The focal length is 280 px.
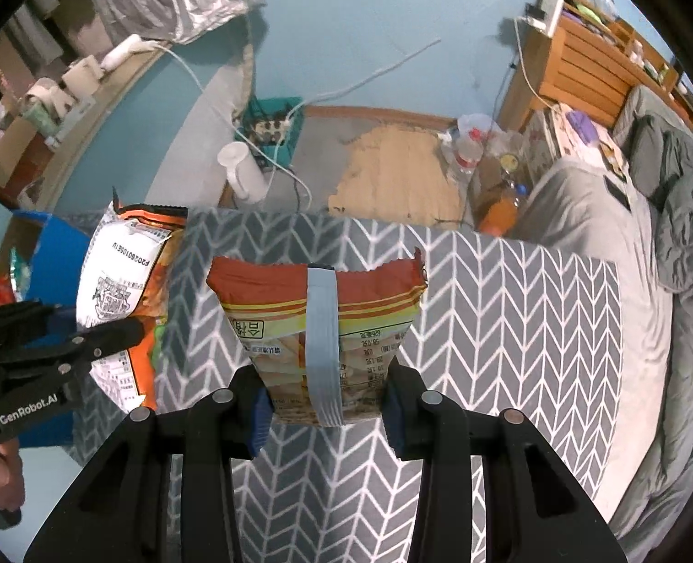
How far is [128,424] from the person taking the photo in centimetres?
5.2

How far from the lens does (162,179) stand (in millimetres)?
684

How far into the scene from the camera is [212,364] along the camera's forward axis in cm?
23.7

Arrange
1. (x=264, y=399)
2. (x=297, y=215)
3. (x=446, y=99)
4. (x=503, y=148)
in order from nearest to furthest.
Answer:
(x=264, y=399)
(x=297, y=215)
(x=503, y=148)
(x=446, y=99)

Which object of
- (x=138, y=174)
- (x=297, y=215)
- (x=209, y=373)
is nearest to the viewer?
(x=209, y=373)

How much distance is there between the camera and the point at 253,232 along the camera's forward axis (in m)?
0.274

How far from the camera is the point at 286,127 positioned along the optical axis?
1.089 metres

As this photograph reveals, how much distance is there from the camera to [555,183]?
65.0cm

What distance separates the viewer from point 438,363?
23.1 cm

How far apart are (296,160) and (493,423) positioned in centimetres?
124.2

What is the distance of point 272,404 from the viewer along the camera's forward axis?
0.092 metres

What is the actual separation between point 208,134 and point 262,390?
3.616 ft

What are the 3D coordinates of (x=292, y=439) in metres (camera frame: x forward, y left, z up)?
(0.216, 0.044, -0.138)

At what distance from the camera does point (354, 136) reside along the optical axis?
117.3cm

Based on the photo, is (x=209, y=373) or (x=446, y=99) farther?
(x=446, y=99)

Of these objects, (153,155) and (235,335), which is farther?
(153,155)

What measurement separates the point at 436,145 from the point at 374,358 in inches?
51.44

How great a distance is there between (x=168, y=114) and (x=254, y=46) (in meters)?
0.496

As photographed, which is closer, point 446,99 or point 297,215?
point 297,215

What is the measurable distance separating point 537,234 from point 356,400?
36.07 inches

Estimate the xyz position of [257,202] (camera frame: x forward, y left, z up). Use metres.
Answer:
(1.087, 0.362, 0.323)

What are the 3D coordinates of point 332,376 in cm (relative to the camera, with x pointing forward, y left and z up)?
(8.1, 0.4, -2.8)

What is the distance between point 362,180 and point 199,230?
92.6 cm
